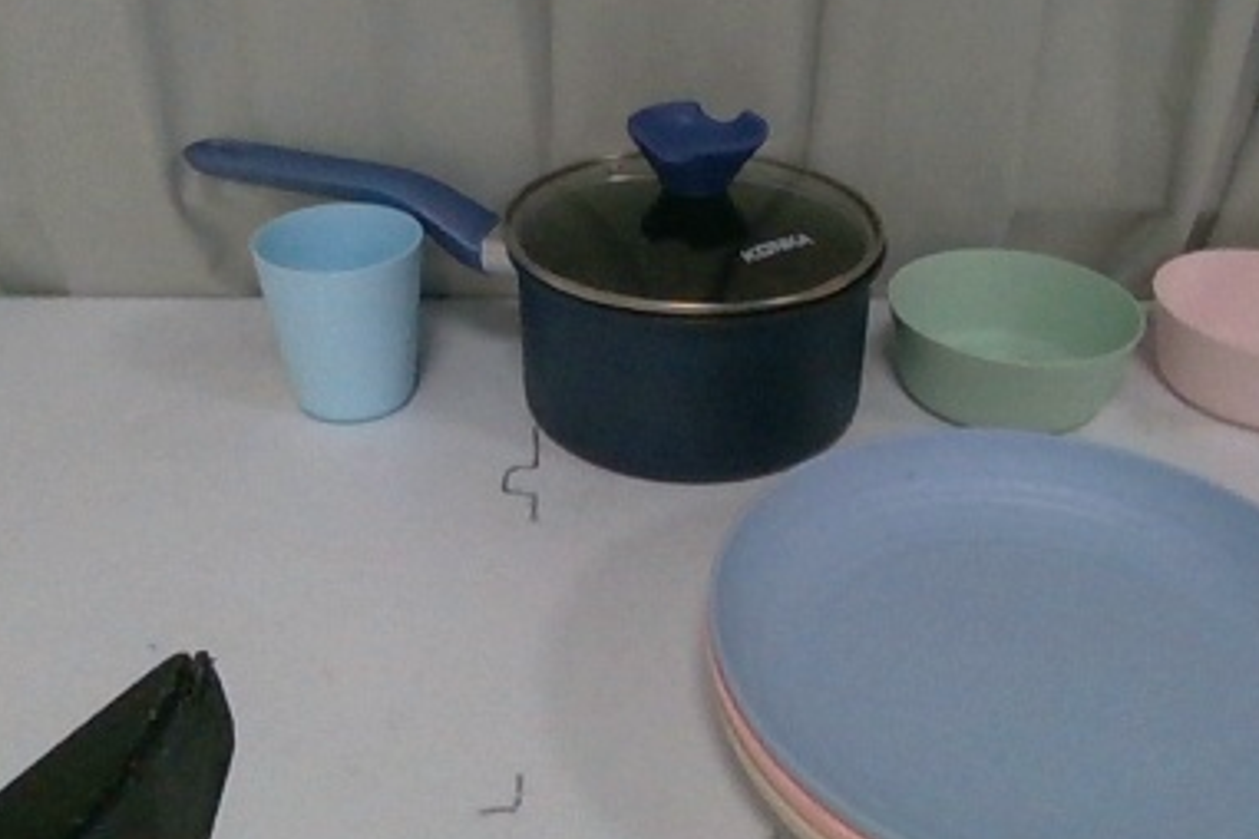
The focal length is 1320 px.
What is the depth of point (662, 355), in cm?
53.6
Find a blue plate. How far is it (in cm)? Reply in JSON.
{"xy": [1032, 652], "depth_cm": 46.6}
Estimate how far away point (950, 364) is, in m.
0.599
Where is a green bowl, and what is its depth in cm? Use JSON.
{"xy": [1019, 312], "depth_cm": 67.3}
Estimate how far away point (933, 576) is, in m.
0.495
